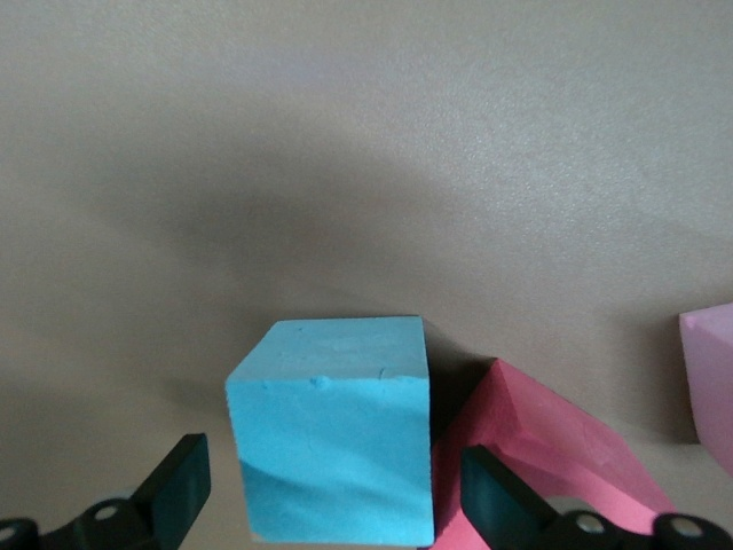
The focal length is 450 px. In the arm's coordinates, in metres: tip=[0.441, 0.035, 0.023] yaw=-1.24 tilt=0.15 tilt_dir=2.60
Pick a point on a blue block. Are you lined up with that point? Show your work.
Blue block: pixel (329, 395)
Where the gripper would land: (339, 438)
Error right in the image ~ 0.003 m
Error up in the image ~ 0.033 m
Image right, in the arm's axes = (cos(yaw), sin(yaw)) = (cos(-1.24), sin(-1.24)) = (0.325, -0.946)
Image up, in the arm's axes = (-sin(yaw), cos(yaw)) = (0.946, 0.325)
Move = error right * image right + error up * image up = 0.003 * (0.325, -0.946) + 0.033 * (0.946, 0.325) = (0.032, 0.008) m
Goal = tip + move = (0.441, 0.035) + (0.032, 0.008) = (0.473, 0.043) m
Distance to move = sqrt(0.032**2 + 0.008**2) = 0.033 m
Lined up (within 0.02 m)? 0.033 >= 0.02, so no
